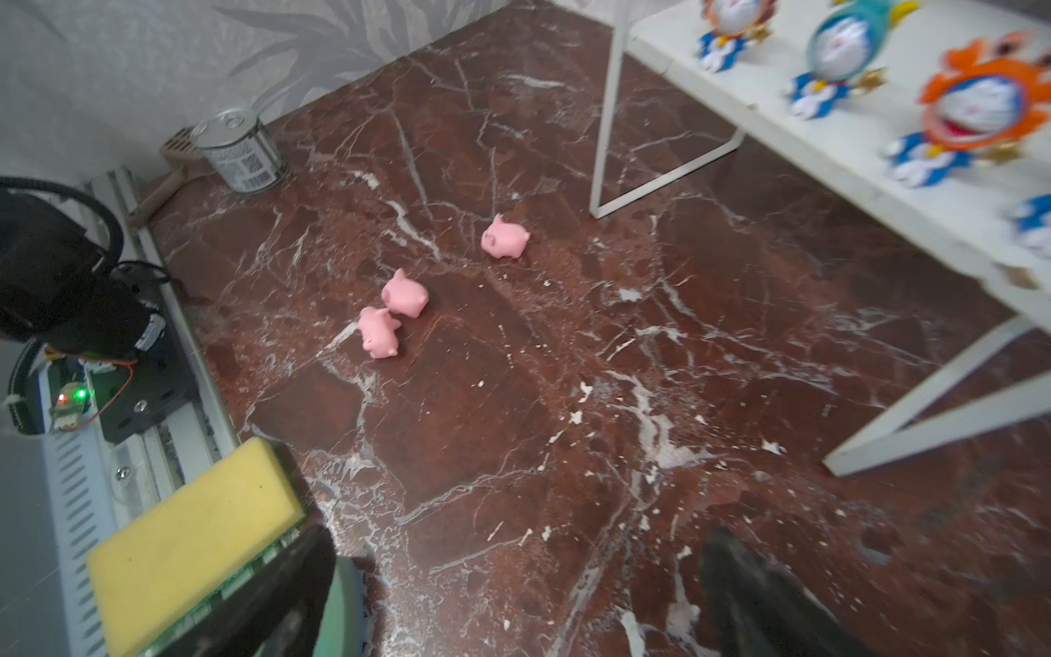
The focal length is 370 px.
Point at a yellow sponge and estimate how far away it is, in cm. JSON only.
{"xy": [162, 564], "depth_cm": 24.1}
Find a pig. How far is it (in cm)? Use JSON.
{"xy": [406, 297], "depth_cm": 33.9}
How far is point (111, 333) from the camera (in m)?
0.319
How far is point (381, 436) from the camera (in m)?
0.301
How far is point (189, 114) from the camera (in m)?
0.531
